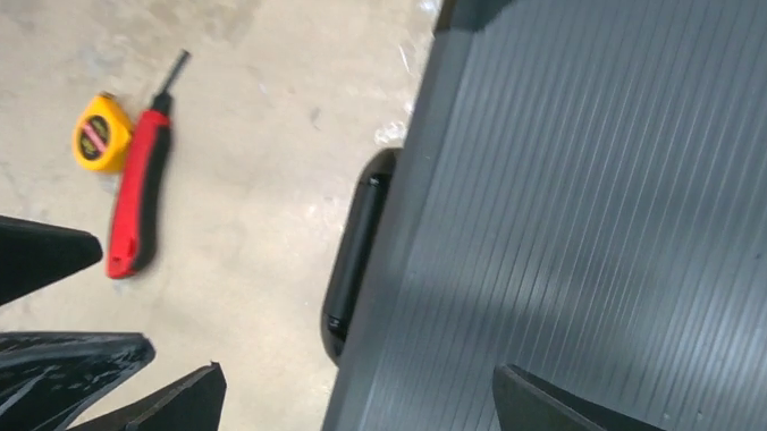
[request] Left/right offset of the little yellow tape measure with respect to the end effector, in m? Positive means right.
[reply] -0.22
[request] Quick one: depth of the little yellow tape measure, in m?
[reply] 0.42
